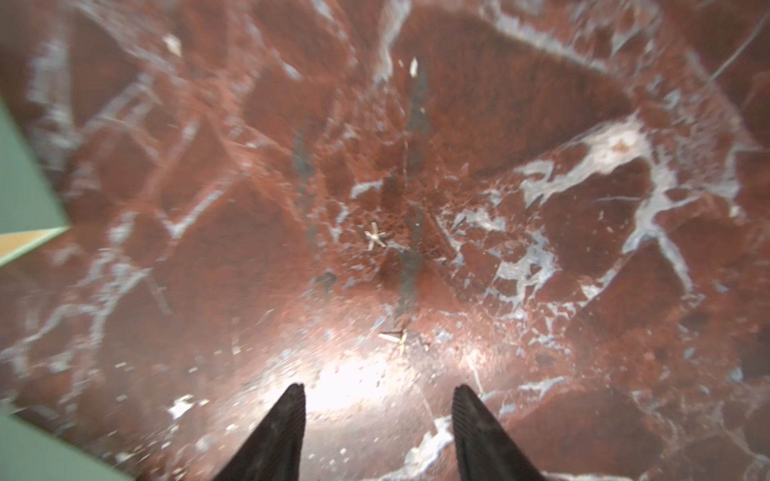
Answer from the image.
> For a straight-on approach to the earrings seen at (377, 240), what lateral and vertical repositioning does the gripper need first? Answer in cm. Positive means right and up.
[-0.1, 3.3]
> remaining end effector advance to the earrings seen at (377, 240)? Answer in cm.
4.8
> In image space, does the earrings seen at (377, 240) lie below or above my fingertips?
above
